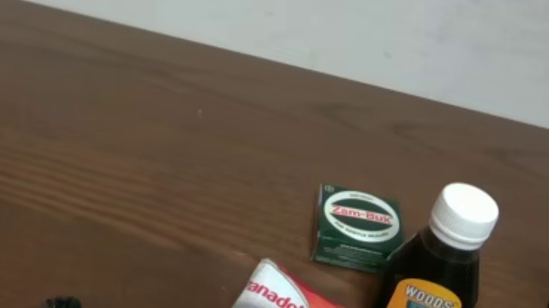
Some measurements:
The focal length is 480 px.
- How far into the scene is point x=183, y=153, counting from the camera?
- 0.424m
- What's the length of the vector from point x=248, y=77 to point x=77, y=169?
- 0.244m
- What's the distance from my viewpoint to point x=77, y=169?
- 0.384m
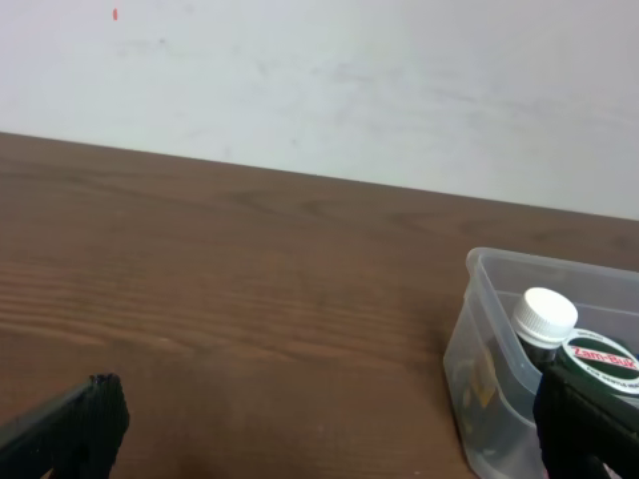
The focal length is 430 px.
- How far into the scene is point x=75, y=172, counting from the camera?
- 0.512m
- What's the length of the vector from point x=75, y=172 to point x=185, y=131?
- 0.147m
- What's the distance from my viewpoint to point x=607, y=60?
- 0.557m
